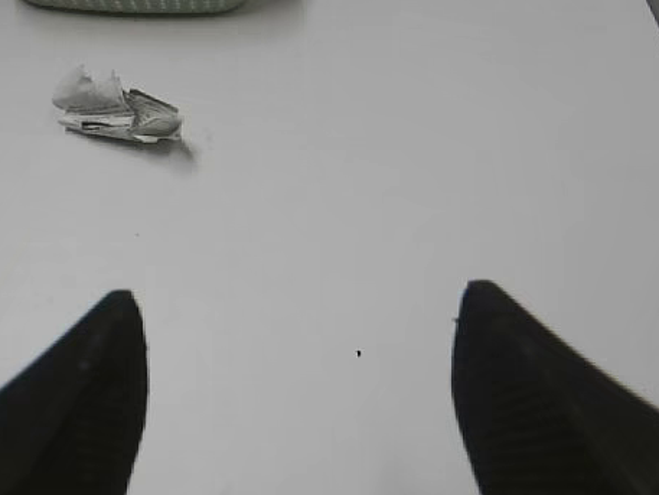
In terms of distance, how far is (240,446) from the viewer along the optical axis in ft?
1.11

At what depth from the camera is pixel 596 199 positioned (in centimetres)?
42.7

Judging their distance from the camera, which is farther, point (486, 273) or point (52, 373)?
point (486, 273)

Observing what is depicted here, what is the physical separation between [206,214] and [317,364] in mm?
111

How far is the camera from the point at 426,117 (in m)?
0.46

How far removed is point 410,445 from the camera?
34.3cm

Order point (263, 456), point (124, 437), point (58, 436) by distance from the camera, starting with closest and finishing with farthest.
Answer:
point (58, 436)
point (124, 437)
point (263, 456)

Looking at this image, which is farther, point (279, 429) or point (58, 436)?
point (279, 429)

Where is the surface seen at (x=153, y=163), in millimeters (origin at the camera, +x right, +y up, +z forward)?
(-107, 51, 426)

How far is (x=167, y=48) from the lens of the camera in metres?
0.48

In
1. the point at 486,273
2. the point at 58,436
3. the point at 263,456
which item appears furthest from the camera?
the point at 486,273

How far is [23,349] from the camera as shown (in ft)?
1.18

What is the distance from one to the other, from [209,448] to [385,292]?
0.12m

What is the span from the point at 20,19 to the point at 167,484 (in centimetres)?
34.6

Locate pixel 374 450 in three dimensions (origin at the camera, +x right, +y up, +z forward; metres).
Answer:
(0.021, -0.094, 0.341)

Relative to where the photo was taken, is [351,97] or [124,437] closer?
[124,437]

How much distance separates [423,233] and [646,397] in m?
0.14

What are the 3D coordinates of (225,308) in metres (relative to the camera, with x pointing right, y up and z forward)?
(-0.055, -0.032, 0.376)

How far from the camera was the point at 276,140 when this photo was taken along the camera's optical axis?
17.35 inches

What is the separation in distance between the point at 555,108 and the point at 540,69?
0.04 meters

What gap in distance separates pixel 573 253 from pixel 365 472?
172mm

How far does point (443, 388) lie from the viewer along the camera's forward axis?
1.175 feet

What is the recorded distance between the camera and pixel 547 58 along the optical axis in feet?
1.62
